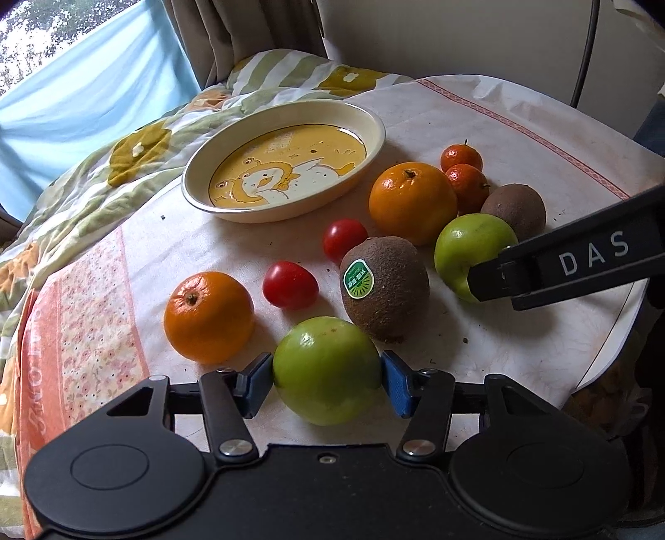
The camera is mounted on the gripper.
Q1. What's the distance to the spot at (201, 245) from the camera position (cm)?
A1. 25.7 cm.

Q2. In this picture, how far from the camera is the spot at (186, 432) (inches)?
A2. The depth is 6.5 in.

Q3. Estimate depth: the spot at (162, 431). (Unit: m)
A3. Maybe 0.062 m.

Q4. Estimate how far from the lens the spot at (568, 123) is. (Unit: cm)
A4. About 23.7 cm.

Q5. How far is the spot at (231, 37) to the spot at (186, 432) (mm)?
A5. They're about 1296 mm apart.

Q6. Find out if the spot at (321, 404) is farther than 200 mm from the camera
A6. No.

